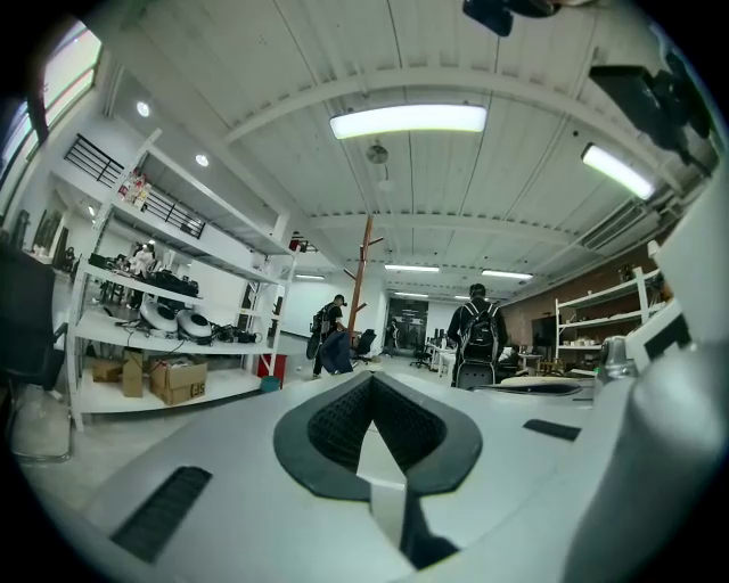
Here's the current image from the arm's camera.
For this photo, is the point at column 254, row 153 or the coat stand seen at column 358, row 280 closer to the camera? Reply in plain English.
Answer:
It's the coat stand seen at column 358, row 280.
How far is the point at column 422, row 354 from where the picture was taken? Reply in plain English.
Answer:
5.09 m, roughly.
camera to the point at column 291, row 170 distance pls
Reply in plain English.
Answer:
The camera is 1.94 m from the point at column 291, row 170.
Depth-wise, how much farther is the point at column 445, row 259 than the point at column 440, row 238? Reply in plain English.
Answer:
Approximately 0.75 m.
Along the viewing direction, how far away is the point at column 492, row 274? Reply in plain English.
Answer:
The camera is 3.09 m from the point at column 492, row 274.
